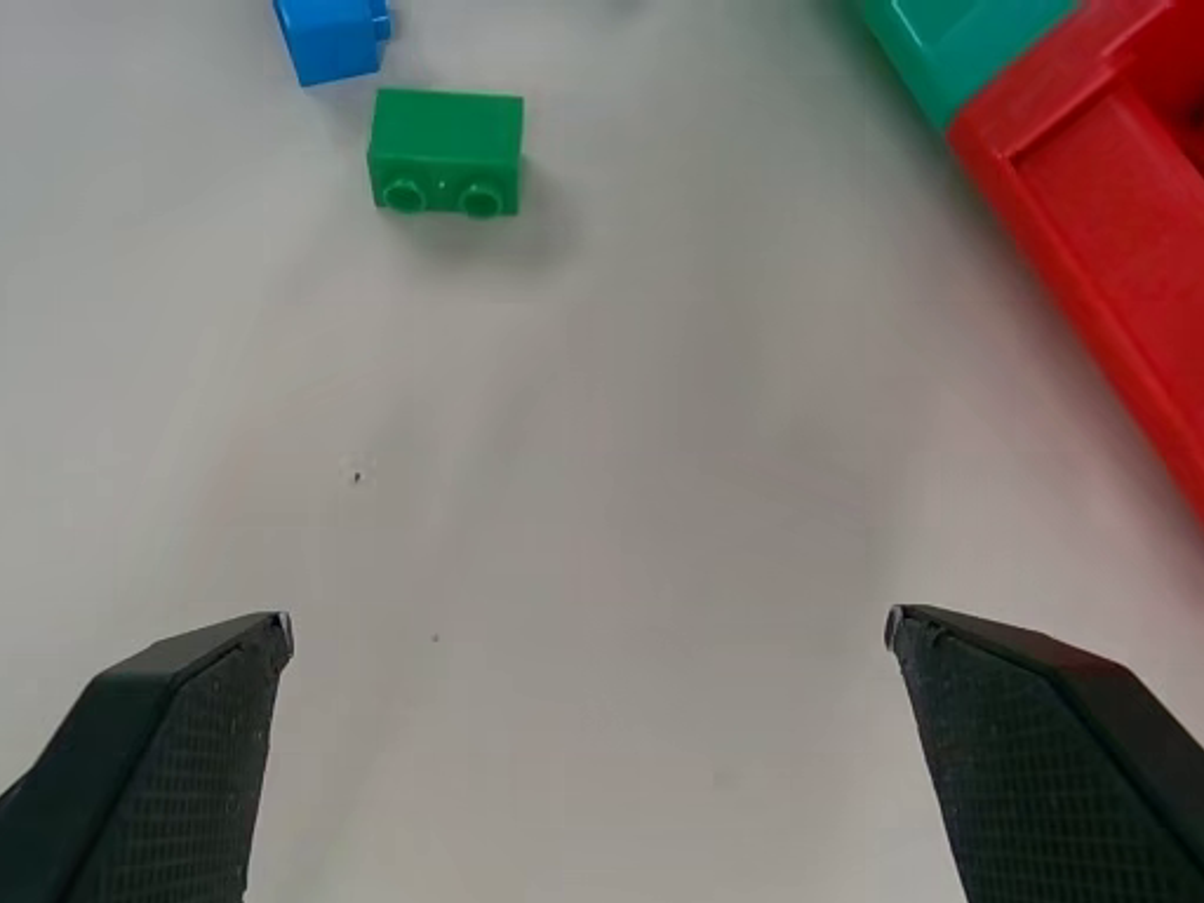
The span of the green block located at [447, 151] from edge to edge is 30 millimeters.
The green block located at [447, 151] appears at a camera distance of 188 millimeters.
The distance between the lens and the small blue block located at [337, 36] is 204 millimeters.
